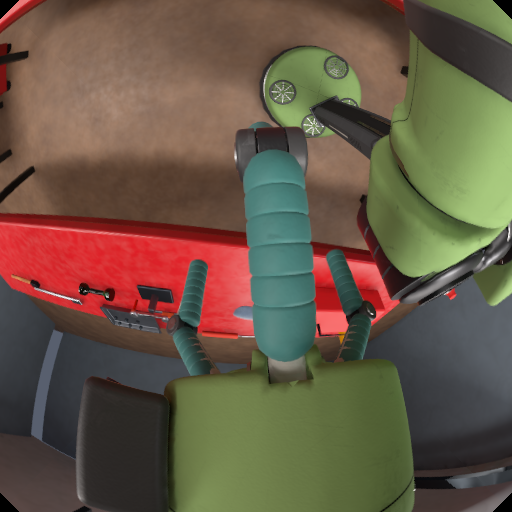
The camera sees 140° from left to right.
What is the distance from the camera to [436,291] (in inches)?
4.12

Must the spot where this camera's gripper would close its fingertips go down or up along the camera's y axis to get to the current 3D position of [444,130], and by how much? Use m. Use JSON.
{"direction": "up", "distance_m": 0.023}

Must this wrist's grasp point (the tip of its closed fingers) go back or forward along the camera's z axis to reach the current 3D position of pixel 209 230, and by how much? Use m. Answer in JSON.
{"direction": "forward", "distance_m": 0.708}

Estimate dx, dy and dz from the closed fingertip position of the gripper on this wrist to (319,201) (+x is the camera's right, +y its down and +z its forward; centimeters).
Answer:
(50.2, -41.9, 146.3)

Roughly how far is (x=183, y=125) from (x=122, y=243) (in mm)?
894

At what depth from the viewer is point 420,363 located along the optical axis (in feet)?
9.307

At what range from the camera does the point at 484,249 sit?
92 mm

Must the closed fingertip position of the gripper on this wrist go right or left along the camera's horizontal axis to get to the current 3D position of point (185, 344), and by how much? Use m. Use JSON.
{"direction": "left", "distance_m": 0.044}

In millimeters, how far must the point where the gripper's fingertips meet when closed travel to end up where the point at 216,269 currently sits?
715

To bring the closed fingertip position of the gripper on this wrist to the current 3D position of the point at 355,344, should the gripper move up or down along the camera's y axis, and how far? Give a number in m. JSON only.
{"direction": "down", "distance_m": 0.062}

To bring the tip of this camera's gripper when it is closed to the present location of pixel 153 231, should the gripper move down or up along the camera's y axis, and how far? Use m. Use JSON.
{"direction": "up", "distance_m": 0.072}

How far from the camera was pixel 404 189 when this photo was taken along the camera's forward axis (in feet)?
0.268

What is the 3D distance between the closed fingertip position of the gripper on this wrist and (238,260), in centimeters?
66.3

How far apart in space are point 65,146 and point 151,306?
1.526m

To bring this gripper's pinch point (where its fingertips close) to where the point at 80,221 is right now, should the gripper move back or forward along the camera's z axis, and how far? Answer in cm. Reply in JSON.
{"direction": "forward", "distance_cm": 58.9}

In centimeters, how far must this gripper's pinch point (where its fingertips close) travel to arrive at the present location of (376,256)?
9.2

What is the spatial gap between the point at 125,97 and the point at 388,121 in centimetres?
145.5

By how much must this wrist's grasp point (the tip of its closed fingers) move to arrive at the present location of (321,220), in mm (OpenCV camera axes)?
(558, -288, 1606)

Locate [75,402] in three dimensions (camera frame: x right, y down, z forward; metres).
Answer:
(-4.698, 3.813, 3.035)

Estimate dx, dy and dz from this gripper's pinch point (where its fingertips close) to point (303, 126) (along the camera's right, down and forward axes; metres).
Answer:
(0.246, -0.669, 0.821)
